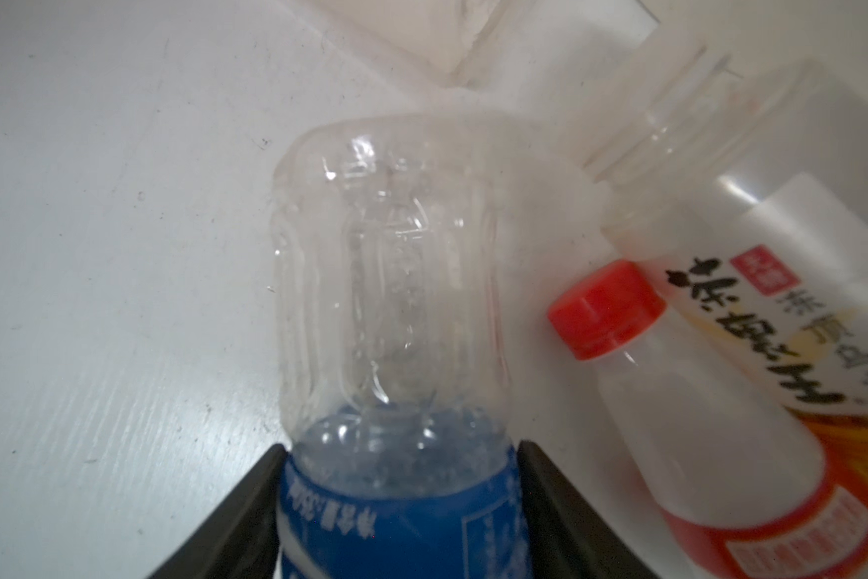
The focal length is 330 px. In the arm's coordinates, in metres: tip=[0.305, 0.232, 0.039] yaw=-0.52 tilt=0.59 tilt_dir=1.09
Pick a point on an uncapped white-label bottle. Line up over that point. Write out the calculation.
Uncapped white-label bottle: at (791, 162)
Going straight down, the gripper lands at: (401, 427)
Gap right in the image: about 0.088 m
Gap up in the image: about 0.070 m
Image right, in the arm's axes = (cos(yaw), sin(yaw)) = (cos(-0.52), sin(-0.52)) = (0.868, -0.497)
Image up, in the arm's axes = (-sin(yaw), cos(yaw)) = (0.497, 0.868)
Move = gap right * image right + gap up * image up = 0.088 * (0.868, -0.497) + 0.070 * (0.497, 0.868) = (0.111, 0.017) m
New position = tip + move = (0.305, 0.232) + (0.111, 0.017) = (0.416, 0.249) m
Length of the move = sqrt(0.111^2 + 0.017^2) = 0.112 m
Lined up before moving (within 0.02 m)? 0.112 >= 0.02, so no
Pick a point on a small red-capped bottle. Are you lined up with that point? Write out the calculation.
Small red-capped bottle: at (688, 422)
Going straight down, the gripper lands at: (401, 427)
Gap right in the image: about 0.078 m
Gap up in the image: about 0.012 m
Image right, in the arm's axes = (cos(yaw), sin(yaw)) = (cos(-0.52), sin(-0.52)) = (0.868, -0.497)
Image up, in the arm's axes = (-sin(yaw), cos(yaw)) = (0.497, 0.868)
Move = gap right * image right + gap up * image up = 0.078 * (0.868, -0.497) + 0.012 * (0.497, 0.868) = (0.074, -0.028) m
New position = tip + move = (0.305, 0.232) + (0.074, -0.028) = (0.379, 0.204) m
Length of the move = sqrt(0.074^2 + (-0.028)^2) = 0.079 m
Lined up (within 0.02 m)? 0.079 >= 0.02, so no
